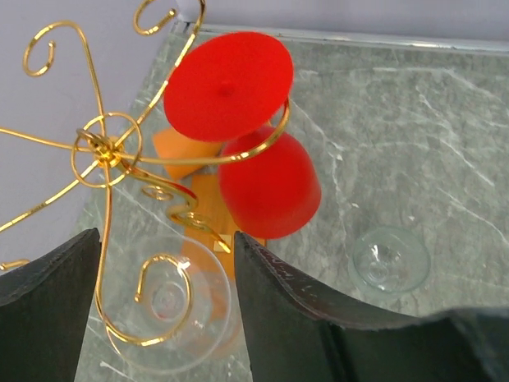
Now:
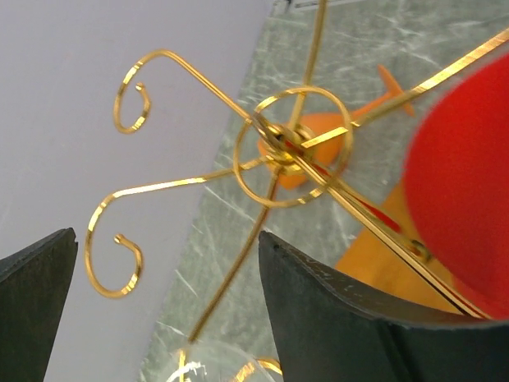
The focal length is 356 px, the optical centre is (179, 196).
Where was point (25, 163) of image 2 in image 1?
out of view
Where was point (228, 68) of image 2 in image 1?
[131, 69]
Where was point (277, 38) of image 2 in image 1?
[174, 52]
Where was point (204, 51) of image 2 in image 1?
[111, 49]
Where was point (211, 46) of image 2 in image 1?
[118, 46]
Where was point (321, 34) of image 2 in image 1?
hidden
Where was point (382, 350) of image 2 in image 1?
on the gripper
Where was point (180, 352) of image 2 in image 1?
hidden
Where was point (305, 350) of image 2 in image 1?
on the gripper
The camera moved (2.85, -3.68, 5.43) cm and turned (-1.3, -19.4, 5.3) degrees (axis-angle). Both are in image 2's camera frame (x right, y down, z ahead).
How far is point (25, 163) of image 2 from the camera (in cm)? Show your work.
Same point in image 1: out of view, so can't triangulate
Depth by eye ≈ 41.2 cm
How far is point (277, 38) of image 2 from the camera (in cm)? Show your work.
Same point in image 1: (174, 52)
Lens distortion: small
Corrected for the turn = (174, 52) rotated by (1.3, 19.4, -5.3) degrees = (284, 31)
Shift in x = 284 − 277 = 7 px, too small to triangulate
Depth by eye ≈ 60.0 cm
